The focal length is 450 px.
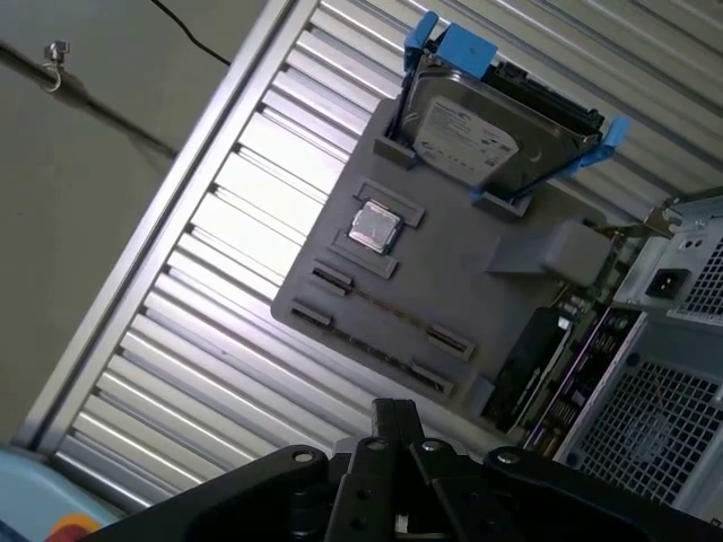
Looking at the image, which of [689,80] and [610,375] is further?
[689,80]

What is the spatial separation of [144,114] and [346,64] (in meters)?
0.924

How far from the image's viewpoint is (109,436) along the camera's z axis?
375 millimetres

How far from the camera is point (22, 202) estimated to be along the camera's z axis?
1.117 metres

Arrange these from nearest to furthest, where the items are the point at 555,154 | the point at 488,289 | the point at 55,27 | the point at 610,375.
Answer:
1. the point at 555,154
2. the point at 610,375
3. the point at 488,289
4. the point at 55,27

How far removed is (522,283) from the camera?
0.369 metres

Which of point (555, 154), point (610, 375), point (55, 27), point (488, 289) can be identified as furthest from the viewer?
point (55, 27)

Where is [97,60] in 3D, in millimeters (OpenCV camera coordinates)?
(-658, -536, 1098)

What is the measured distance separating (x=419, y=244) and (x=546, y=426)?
7.03 inches

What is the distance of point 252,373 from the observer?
375mm

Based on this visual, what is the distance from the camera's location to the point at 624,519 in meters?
0.081

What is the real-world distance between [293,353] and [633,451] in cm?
25.0

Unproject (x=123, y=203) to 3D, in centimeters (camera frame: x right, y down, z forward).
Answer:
(-59.2, -17.9, 110.1)

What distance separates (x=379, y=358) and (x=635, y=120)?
0.976 feet

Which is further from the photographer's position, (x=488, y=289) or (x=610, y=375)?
(x=488, y=289)

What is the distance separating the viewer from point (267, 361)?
375 millimetres

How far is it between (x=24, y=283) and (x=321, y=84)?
44.69 inches

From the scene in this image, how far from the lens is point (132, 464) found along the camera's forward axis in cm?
37.5

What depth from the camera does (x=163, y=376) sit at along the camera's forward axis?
0.375m

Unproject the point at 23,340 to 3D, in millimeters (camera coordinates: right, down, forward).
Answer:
(-873, 167, 1137)

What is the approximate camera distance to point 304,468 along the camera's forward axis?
100mm

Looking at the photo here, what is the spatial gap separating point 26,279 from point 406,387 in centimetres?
117.3

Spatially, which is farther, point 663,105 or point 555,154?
point 663,105
